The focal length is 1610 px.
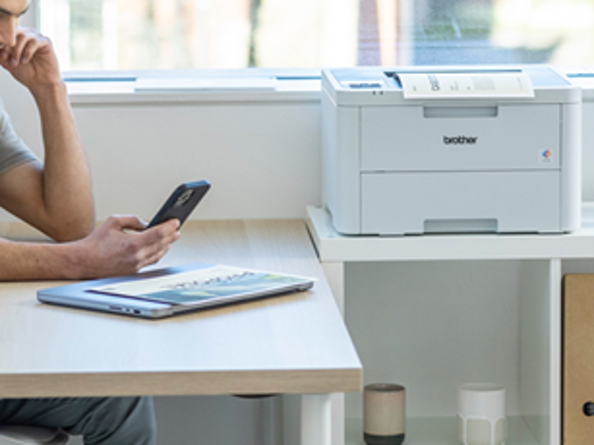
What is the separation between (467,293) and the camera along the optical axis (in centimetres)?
327

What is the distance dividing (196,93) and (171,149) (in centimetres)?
12

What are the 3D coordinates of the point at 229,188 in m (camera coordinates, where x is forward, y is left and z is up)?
(3.15, 0.13, 0.07)

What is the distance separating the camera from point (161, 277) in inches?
98.4

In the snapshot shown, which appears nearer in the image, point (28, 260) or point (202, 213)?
point (28, 260)

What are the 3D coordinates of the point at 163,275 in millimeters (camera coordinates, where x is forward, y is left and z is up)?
(2515, 208, -83)

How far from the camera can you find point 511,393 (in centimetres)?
332

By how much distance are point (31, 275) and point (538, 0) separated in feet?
4.30

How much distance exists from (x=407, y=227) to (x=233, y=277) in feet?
1.45

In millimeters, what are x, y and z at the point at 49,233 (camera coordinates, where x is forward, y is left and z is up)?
(2873, 444, -20)

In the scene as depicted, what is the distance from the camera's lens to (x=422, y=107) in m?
2.79

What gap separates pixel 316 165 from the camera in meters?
3.17

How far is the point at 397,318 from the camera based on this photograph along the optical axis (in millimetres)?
3261

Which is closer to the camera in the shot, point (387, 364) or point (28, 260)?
point (28, 260)

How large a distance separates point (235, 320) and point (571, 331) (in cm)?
85

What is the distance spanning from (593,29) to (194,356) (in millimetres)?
1586

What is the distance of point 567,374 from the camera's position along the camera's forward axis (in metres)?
2.94

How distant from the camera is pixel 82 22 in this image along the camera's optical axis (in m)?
3.19

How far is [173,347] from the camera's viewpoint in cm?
213

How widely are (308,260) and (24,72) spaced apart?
1.96 ft
